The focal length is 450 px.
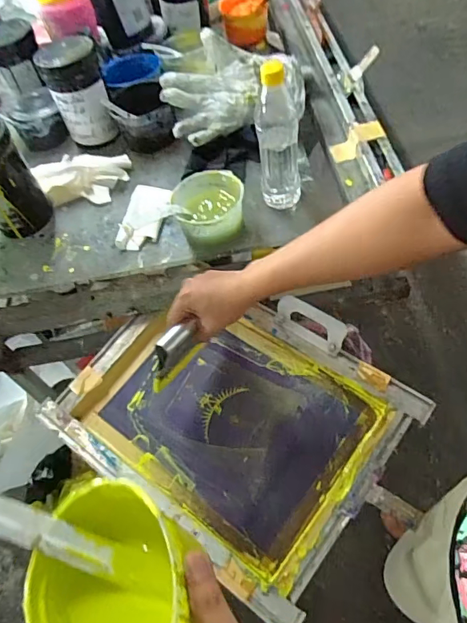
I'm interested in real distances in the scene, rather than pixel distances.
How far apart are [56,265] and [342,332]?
0.492 meters

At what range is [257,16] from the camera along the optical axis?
1.100 metres

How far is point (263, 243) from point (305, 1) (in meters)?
0.714

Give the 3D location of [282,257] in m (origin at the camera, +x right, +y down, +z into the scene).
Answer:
(0.057, -0.061, 0.532)

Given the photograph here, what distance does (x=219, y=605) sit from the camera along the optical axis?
0.834 ft

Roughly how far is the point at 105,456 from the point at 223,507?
19.9cm

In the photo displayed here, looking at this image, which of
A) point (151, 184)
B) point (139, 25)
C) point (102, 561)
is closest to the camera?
point (102, 561)

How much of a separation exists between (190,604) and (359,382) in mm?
492

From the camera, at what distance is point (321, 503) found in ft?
2.019

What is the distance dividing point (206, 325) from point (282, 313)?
18.6 centimetres

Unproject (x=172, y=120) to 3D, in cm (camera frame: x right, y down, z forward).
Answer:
(-11.9, -36.7, 90.8)

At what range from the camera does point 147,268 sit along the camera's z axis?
2.454 feet

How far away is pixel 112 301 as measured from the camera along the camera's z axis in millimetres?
797

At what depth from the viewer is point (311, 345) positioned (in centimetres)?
72.7

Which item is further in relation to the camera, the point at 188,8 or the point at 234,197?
the point at 188,8

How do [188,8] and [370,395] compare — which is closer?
[370,395]

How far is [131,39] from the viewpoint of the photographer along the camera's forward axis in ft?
3.456

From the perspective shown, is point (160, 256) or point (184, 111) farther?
point (184, 111)

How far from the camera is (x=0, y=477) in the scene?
47.09 inches

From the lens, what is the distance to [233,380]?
75.0 centimetres

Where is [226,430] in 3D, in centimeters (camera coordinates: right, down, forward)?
(-1.1, 18.9, 70.4)

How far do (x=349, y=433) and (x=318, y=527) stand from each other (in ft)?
0.487

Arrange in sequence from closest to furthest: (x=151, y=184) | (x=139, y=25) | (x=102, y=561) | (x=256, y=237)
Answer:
(x=102, y=561)
(x=256, y=237)
(x=151, y=184)
(x=139, y=25)
